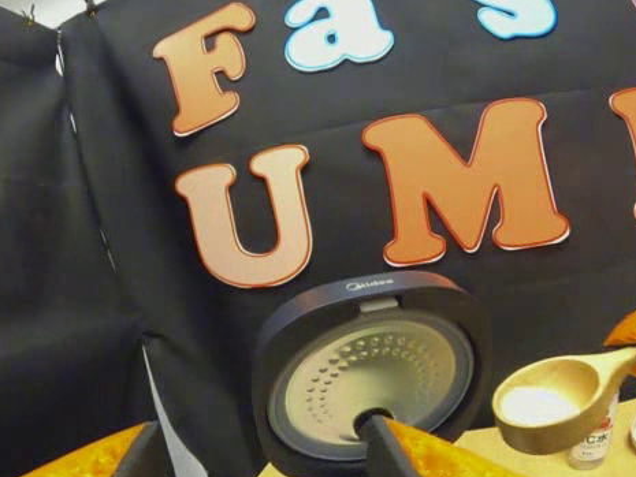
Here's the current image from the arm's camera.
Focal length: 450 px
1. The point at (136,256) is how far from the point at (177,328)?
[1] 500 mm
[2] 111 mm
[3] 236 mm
[3]
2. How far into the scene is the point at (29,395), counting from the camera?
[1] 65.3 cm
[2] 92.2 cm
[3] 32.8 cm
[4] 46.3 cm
[1]
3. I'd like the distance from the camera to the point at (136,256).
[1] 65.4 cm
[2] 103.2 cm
[2]
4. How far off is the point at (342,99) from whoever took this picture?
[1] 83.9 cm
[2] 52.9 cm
[1]
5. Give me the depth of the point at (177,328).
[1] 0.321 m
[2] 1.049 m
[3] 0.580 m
[2]
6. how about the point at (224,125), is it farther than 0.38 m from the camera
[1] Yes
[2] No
[1]
